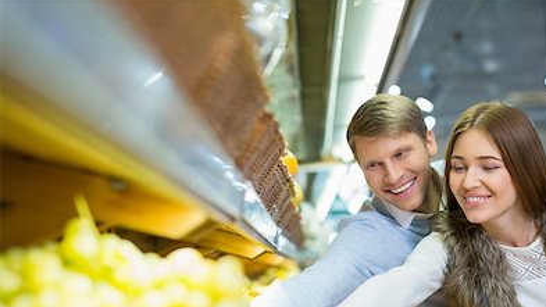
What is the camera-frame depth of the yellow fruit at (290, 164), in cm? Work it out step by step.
Opposite edges: (284, 152), (297, 174)
Physical size across the line of sight ≈ 7.4 cm
Size in pixels = sqrt((297 - 284)^2 + (174 - 152)^2) = 26 px
Focal length ≈ 760 px
Distance = focal length * physical size / size in pixels = 760 * 7.4 / 26 = 216.3 cm
